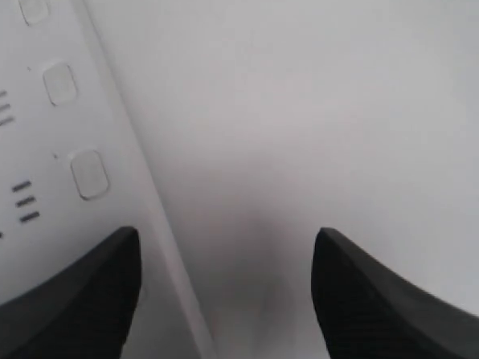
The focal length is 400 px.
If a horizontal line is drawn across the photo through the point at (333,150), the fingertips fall below it.
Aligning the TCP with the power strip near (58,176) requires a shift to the left.
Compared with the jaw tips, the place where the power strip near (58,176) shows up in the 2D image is higher.
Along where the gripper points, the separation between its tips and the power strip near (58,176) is 0.04 m.
